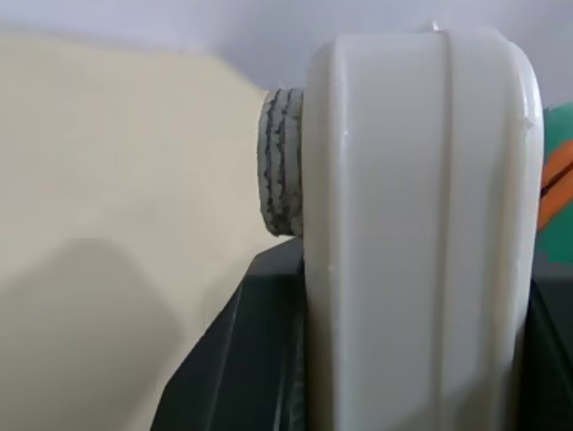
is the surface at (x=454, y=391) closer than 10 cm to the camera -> yes
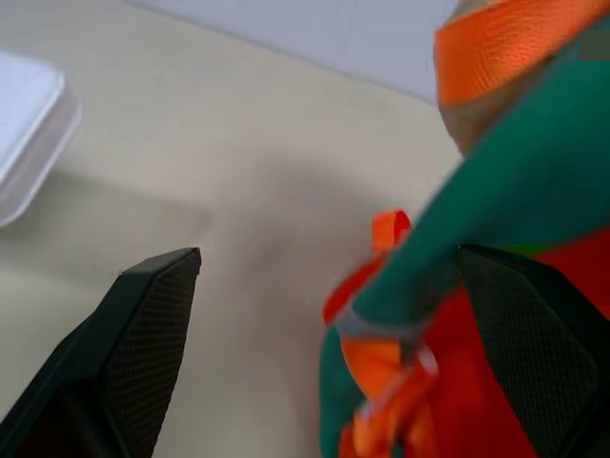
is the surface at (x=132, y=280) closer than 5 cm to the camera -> no
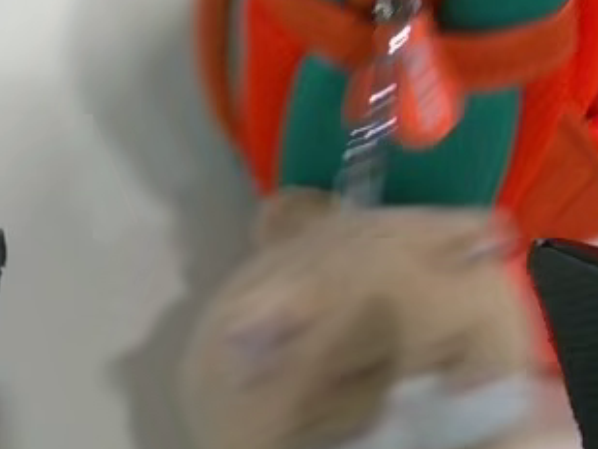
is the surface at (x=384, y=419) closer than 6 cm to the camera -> no
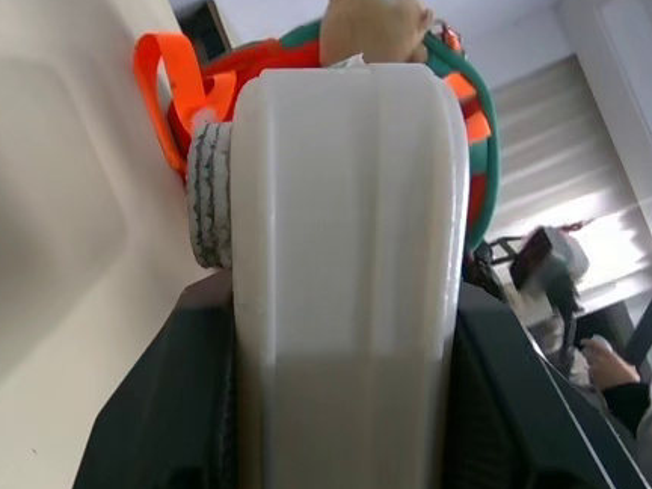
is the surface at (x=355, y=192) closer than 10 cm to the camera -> yes
